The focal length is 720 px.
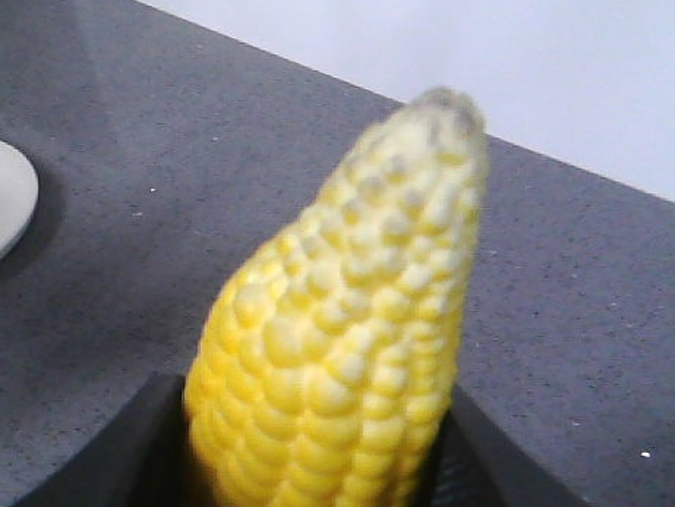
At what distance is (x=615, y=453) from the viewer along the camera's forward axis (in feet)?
1.439

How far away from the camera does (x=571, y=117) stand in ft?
2.002

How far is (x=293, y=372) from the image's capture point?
9.4 centimetres

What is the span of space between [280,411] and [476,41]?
57.4cm

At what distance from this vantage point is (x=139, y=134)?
0.660 meters

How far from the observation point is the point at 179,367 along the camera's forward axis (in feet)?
1.556

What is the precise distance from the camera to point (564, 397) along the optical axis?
46.5 centimetres

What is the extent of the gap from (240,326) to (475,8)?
55.9cm

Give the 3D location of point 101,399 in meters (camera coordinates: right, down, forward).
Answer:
(-0.149, 0.092, 0.455)

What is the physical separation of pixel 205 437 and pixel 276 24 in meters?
0.697

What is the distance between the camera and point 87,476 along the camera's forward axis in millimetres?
85

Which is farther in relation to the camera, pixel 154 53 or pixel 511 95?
pixel 154 53

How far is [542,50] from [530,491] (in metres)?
0.558

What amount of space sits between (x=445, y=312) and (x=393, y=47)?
610 millimetres

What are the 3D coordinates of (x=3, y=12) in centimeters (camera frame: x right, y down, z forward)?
(-38.0, -27.5, 81.5)

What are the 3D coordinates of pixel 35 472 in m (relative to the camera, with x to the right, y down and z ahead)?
(-0.175, 0.127, 0.419)

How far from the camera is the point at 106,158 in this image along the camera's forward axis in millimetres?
634

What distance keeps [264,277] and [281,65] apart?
2.222 ft

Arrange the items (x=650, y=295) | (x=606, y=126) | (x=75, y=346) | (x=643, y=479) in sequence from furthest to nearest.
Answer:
(x=606, y=126)
(x=650, y=295)
(x=75, y=346)
(x=643, y=479)

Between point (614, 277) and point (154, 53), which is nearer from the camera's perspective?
point (614, 277)

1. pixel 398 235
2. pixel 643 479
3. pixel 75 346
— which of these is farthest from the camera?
pixel 75 346

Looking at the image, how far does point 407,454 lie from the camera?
0.301 ft

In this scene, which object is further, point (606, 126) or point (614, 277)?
point (606, 126)
